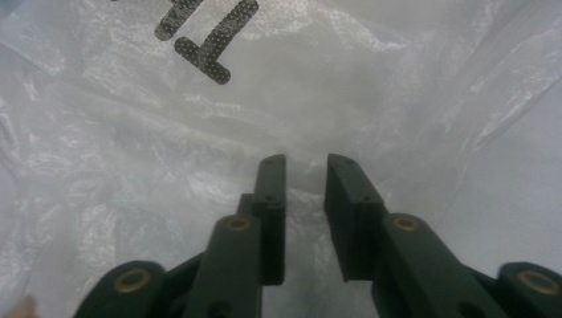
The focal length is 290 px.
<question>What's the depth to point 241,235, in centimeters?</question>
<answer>Around 7 centimeters.</answer>
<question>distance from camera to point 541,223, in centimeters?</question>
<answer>I'd estimate 11 centimeters.</answer>
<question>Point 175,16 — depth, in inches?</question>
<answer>That's 4 inches.</answer>
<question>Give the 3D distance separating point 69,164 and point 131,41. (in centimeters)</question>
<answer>Approximately 5 centimeters.</answer>
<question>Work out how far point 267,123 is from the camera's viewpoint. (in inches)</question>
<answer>4 inches, roughly.</answer>
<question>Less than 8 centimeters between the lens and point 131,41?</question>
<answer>no</answer>
